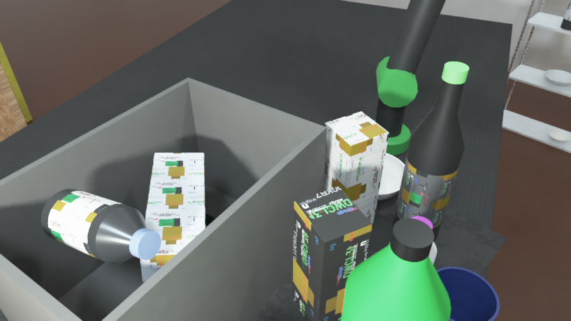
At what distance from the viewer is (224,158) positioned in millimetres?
761

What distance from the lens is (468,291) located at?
1.897 feet

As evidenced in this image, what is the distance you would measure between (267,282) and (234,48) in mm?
896

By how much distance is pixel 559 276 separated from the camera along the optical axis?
59.40 inches

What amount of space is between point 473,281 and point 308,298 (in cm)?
21.3

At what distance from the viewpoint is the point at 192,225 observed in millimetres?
529

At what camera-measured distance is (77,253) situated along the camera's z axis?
2.101 feet

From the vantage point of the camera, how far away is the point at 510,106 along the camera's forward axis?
2.392 meters

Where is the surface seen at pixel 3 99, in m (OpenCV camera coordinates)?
(-0.946, -0.204, 1.483)

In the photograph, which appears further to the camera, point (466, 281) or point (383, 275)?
point (466, 281)

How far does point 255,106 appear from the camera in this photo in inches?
25.51

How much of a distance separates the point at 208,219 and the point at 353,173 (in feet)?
0.737

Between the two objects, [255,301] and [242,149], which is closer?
[255,301]

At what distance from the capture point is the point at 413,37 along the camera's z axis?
2.541 feet

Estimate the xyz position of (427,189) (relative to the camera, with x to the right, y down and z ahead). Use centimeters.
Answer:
(20.8, 4.3, 64.9)

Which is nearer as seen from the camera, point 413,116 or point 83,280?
point 83,280

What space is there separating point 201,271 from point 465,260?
0.446 meters

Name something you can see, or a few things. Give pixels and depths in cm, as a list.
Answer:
- bottle (99, 227): 44.8 cm
- box (326, 251): 48.8 cm
